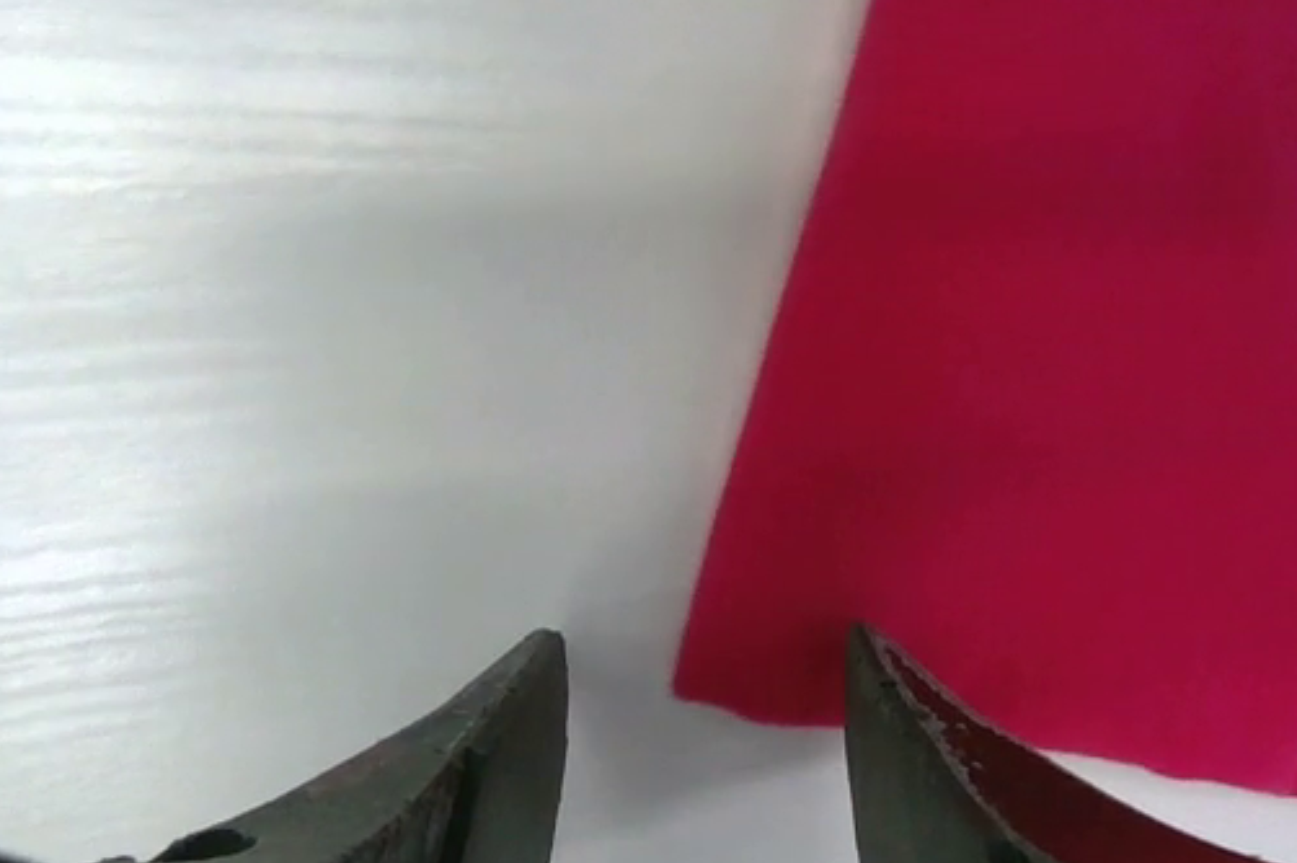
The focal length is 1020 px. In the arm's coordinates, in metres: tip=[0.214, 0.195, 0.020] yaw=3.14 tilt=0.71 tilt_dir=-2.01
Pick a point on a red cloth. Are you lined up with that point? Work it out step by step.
Red cloth: pixel (1153, 412)
Going straight down, the gripper lands at: (685, 633)
Offset right in the image ≈ 0.078 m
Offset up in the image ≈ 0.033 m
Image right, in the arm's axes = (cos(yaw), sin(yaw)) = (cos(3.14), sin(3.14)) = (-1.000, 0.002)
Image up, in the arm's axes = (-sin(yaw), cos(yaw)) = (-0.002, -1.000)
Move = offset right × image right + offset up × image up = 0.078 × (-1.000, 0.002) + 0.033 × (-0.002, -1.000) = (-0.078, -0.033) m
New position = tip + move = (0.214, 0.195) + (-0.078, -0.033) = (0.136, 0.162) m
Length of the move = √((-0.078)² + (-0.033)²) = 0.085 m
Lined up (within 0.02 m)? 0.085 ≥ 0.02, so no
